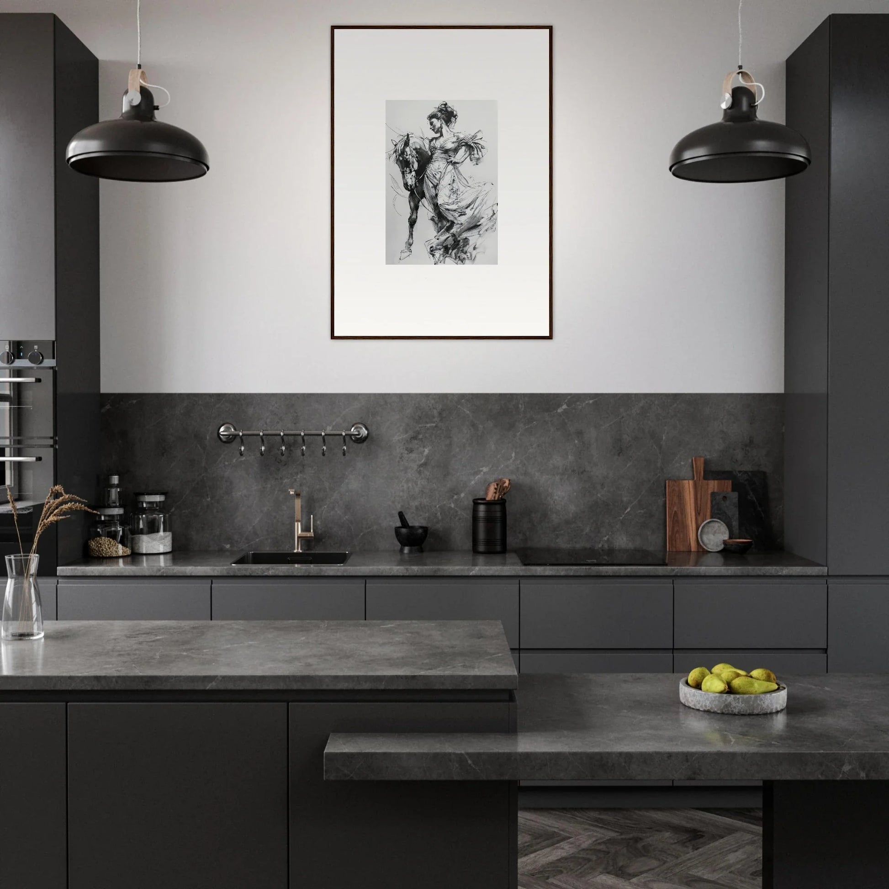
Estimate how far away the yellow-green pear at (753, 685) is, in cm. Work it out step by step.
Edges: (728, 685), (778, 685)
Actual size ≈ 11.8 cm
Apparent size = 778 − 728 = 50 px
Focal length ≈ 890 px
Depth = focal length × actual size / apparent size = 890 × 11.8 / 50 = 210.0 cm
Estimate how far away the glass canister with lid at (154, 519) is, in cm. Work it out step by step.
Edges: (151, 493), (151, 554)
Actual size ≈ 29.3 cm
Apparent size = 554 − 493 = 61 px
Depth = focal length × actual size / apparent size = 890 × 29.3 / 61 = 427.5 cm
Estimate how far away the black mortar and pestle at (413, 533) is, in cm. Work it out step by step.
Edges: (401, 510), (401, 552)
Actual size ≈ 20.0 cm
Apparent size = 552 − 510 = 42 px
Depth = focal length × actual size / apparent size = 890 × 20.0 / 42 = 423.8 cm
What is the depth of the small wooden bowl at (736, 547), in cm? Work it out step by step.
Edges: (723, 546), (752, 547)
Actual size ≈ 14.0 cm
Apparent size = √((752 − 723)² + (547 − 546)²) = 29 px
Depth = focal length × actual size / apparent size = 890 × 14.0 / 29 = 429.7 cm
